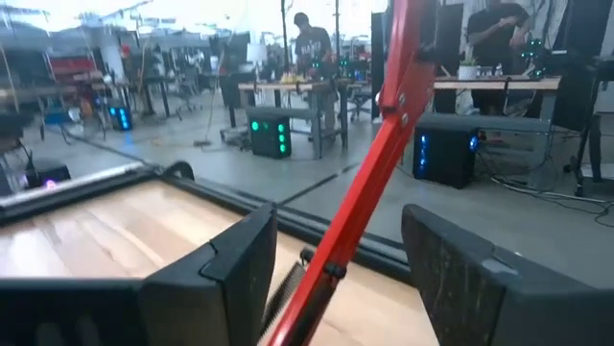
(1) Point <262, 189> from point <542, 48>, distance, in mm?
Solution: 2534 mm
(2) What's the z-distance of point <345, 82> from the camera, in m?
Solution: 3.857 m
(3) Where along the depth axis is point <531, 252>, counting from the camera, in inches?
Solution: 65.6 in
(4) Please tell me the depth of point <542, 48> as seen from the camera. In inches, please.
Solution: 93.1 in
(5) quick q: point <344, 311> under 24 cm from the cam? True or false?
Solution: False
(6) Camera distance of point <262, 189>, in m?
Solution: 2.866 m
